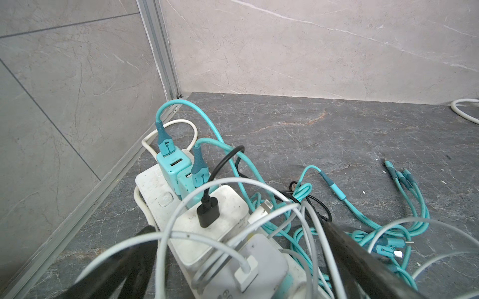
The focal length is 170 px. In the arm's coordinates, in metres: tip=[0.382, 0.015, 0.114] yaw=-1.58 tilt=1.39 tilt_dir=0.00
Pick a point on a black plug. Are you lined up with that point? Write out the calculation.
Black plug: pixel (207, 212)
Going straight down, the gripper lands at: (239, 251)
Gap right in the picture ≈ -0.019 m
Gap up in the picture ≈ 0.015 m
Picture right, in the arm's axes = (cos(yaw), sin(yaw)) = (cos(-1.58), sin(-1.58)) = (-0.009, -1.000)
Picture up, in the arm's axes = (-sin(yaw), cos(yaw)) = (1.000, -0.009)
Move = gap right * picture right + gap up * picture up = -0.019 * (-0.009, -1.000) + 0.015 * (1.000, -0.009) = (0.015, 0.019) m
Goal = tip + move = (0.382, 0.015) + (0.015, 0.019) = (0.397, 0.034) m
Length of the move = sqrt(0.015^2 + 0.019^2) = 0.024 m
Lined up (within 0.02 m)? 0.024 >= 0.02, so no
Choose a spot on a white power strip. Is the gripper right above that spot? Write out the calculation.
White power strip: pixel (151, 185)
Going straight down, the gripper lands at: (239, 251)
Gap right in the picture ≈ -0.112 m
Gap up in the picture ≈ 0.094 m
Picture right, in the arm's axes = (cos(yaw), sin(yaw)) = (cos(-1.58), sin(-1.58)) = (-0.009, -1.000)
Picture up, in the arm's axes = (-sin(yaw), cos(yaw)) = (1.000, -0.009)
Move = gap right * picture right + gap up * picture up = -0.112 * (-0.009, -1.000) + 0.094 * (1.000, -0.009) = (0.095, 0.111) m
Goal = tip + move = (0.382, 0.015) + (0.095, 0.111) = (0.477, 0.126) m
Length of the move = sqrt(0.095^2 + 0.111^2) = 0.146 m
Lined up (within 0.02 m)? 0.146 >= 0.02, so no
